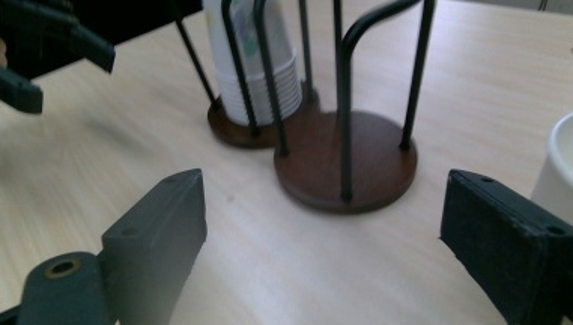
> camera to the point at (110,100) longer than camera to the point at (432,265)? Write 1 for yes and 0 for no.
1
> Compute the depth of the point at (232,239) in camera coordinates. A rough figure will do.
22 cm
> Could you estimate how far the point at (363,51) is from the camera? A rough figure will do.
39 cm
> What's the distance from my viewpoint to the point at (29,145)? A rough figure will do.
34 cm
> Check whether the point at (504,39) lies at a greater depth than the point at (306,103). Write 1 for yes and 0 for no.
1
